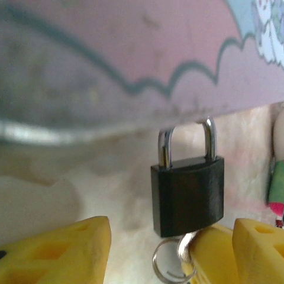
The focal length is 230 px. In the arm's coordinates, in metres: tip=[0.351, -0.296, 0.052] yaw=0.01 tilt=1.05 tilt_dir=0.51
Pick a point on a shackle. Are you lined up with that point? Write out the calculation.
Shackle: pixel (209, 139)
Spot straight below the gripper: (169, 227)
Gap right in the image ≈ 0.016 m
Gap up in the image ≈ 0.036 m
Image right, in the arm's axes = (cos(yaw), sin(yaw)) = (cos(0.01), sin(0.01)) = (1.000, 0.010)
Image up, in the arm's axes = (-sin(yaw), cos(yaw)) = (-0.010, 1.000)
Move = gap right · image right + gap up · image up = 0.016 · (1.000, 0.010) + 0.036 · (-0.010, 1.000) = (0.016, 0.036) m
New position = tip + move = (0.351, -0.296) + (0.016, 0.036) = (0.367, -0.260) m
Distance to move = √(0.016² + 0.036²) = 0.039 m
Lined up (within 0.02 m)? 0.039 ≥ 0.02, so no
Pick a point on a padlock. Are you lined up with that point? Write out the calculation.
Padlock: pixel (187, 198)
Spot straight below the gripper: (169, 227)
Gap right in the image ≈ 0.004 m
Gap up in the image ≈ 0.012 m
Image right, in the arm's axes = (cos(yaw), sin(yaw)) = (cos(0.01), sin(0.01)) = (1.000, 0.010)
Image up, in the arm's axes = (-sin(yaw), cos(yaw)) = (-0.010, 1.000)
Move = gap right · image right + gap up · image up = 0.004 · (1.000, 0.010) + 0.012 · (-0.010, 1.000) = (0.004, 0.012) m
New position = tip + move = (0.351, -0.296) + (0.004, 0.012) = (0.355, -0.284) m
Distance to move = √(0.004² + 0.012²) = 0.013 m
Lined up (within 0.02 m)? 0.013 < 0.02, so yes
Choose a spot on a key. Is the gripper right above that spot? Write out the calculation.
Key: pixel (185, 248)
Spot straight below the gripper: (169, 227)
Gap right in the image ≈ 0.014 m
Gap up in the image ≈ -0.014 m
Image right, in the arm's axes = (cos(yaw), sin(yaw)) = (cos(0.01), sin(0.01)) = (1.000, 0.010)
Image up, in the arm's axes = (-sin(yaw), cos(yaw)) = (-0.010, 1.000)
Move = gap right · image right + gap up · image up = 0.014 · (1.000, 0.010) + (-0.014) · (-0.010, 1.000) = (0.014, -0.014) m
New position = tip + move = (0.351, -0.296) + (0.014, -0.014) = (0.365, -0.310) m
Distance to move = √(0.014² + (-0.014)²) = 0.01980 m
Lined up (within 0.02 m)? 0.01980 < 0.02, so yes
